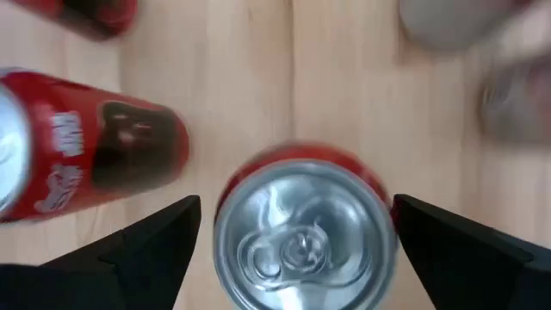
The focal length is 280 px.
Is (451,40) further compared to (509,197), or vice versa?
(509,197)

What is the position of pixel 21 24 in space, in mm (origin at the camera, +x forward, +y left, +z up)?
(234, 212, 111)

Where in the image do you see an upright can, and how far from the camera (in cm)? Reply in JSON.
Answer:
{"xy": [303, 232], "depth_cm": 8.6}

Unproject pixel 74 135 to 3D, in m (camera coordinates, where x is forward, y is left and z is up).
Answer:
(0.108, 0.077, 0.008)

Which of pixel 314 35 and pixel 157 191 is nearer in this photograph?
pixel 314 35

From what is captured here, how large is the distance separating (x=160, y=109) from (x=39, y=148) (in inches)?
3.96

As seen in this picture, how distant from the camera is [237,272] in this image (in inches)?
3.51

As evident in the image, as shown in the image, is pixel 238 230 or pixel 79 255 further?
pixel 238 230

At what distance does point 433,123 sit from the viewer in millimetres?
192

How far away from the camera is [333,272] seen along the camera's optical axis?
0.087 m

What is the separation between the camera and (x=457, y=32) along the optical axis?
156mm

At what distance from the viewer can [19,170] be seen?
98 mm

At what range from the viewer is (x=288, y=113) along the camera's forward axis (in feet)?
0.673

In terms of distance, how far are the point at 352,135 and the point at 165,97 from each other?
0.476 ft

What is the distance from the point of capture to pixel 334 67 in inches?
7.85

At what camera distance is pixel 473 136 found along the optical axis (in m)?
0.189

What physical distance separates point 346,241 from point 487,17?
0.434 feet

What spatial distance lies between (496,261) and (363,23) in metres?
0.177
